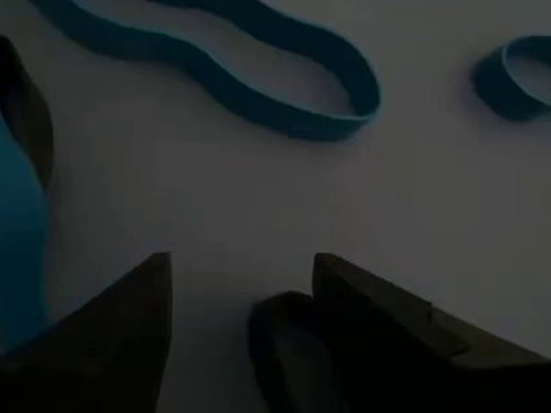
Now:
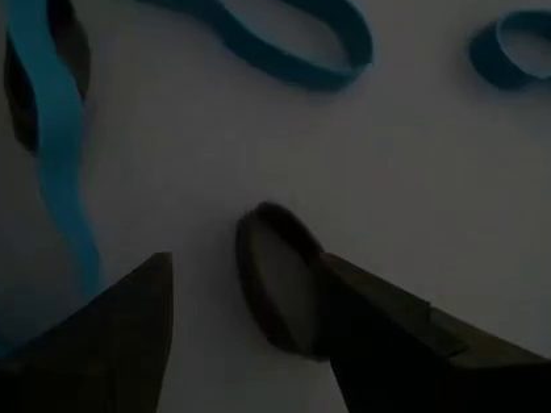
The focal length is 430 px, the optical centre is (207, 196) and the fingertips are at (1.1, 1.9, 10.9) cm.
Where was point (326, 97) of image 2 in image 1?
[336, 149]
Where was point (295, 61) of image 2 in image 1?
[297, 112]
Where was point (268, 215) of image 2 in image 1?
[294, 309]
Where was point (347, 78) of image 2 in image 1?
[357, 125]
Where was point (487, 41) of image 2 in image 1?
[493, 71]
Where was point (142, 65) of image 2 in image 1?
[116, 130]
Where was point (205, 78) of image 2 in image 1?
[194, 139]
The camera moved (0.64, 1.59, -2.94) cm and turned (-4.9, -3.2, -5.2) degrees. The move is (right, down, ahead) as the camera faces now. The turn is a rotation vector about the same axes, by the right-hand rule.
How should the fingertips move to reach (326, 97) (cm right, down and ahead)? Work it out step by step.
Match in image 1: (336, 149)
Lens distortion: small
With the camera's turn undone = (336, 149) rotated by (4.9, 3.2, 5.2) degrees = (370, 124)
Disparity in x = 370 − 326 = 44 px
Pixels from centre = 370 − 207 = 163 px
Depth = (focal length × move right − pixels from centre × move ahead) ÷ disparity = (430 × 0.64 − 163 × (-2.94)) ÷ 44 = (275.2 − (-479.22)) ÷ 44 = 754.42 ÷ 44 = 17.1 cm
Right of the camera = (x − centre x) × depth ÷ focal length = (326 − 207) × 17.1 ÷ 430 = 4.7 cm
Down from the camera = (y − centre y) × depth ÷ focal length = (97 − 196) × 17.1 ÷ 430 = -3.9 cm
From the fingertips = (right, down, depth) − fingertips = (4.7, -3.9, 17.1) − (1.1, 1.9, 10.9) = (3.6, -5.8, 6.2) cm
Would closing now pinch that exact spot? no
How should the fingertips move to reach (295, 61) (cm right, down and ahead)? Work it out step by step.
Match in image 1: (297, 112)
Lens distortion: small
With the camera's turn undone = (297, 112) rotated by (4.9, 3.2, 5.2) degrees = (334, 82)
Disparity in x = 334 − 295 = 39 px
Pixels from centre = 334 − 207 = 127 px
Depth = (focal length × move right − pixels from centre × move ahead) ÷ disparity = (430 × 0.64 − 127 × (-2.94)) ÷ 39 = (275.2 − (-373.38)) ÷ 39 = 648.58 ÷ 39 = 16.6 cm
Right of the camera = (x − centre x) × depth ÷ focal length = (295 − 207) × 16.6 ÷ 430 = 3.4 cm
Down from the camera = (y − centre y) × depth ÷ focal length = (61 − 196) × 16.6 ÷ 430 = -5.2 cm
From the fingertips = (right, down, depth) − fingertips = (3.4, -5.2, 16.6) − (1.1, 1.9, 10.9) = (2.3, -7.1, 5.7) cm
Would closing now pinch that exact spot? no
